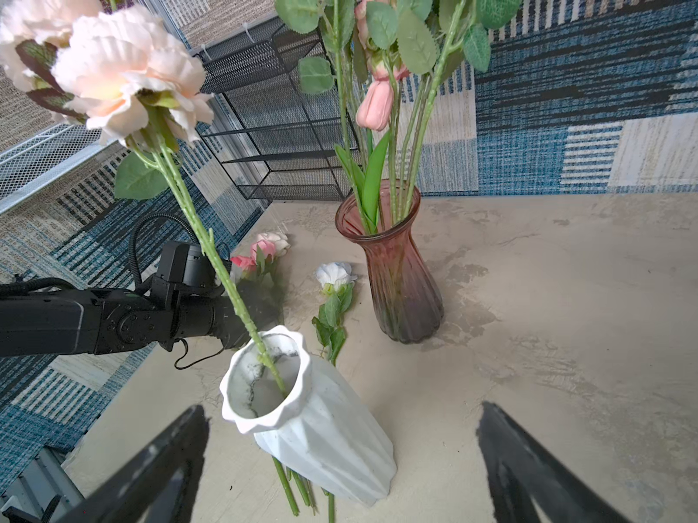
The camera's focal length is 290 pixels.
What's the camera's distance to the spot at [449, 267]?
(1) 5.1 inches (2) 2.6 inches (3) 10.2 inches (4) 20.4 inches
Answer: (4) 20.4 inches
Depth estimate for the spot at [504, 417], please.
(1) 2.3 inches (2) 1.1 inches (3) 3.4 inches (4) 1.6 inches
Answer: (3) 3.4 inches
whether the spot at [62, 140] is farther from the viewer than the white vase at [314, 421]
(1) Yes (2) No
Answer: (1) Yes
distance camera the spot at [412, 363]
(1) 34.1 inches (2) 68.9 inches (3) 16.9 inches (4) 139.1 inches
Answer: (3) 16.9 inches
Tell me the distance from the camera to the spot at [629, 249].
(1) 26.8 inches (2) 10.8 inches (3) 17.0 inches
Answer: (3) 17.0 inches
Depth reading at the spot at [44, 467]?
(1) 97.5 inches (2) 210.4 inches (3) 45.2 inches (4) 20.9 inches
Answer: (4) 20.9 inches
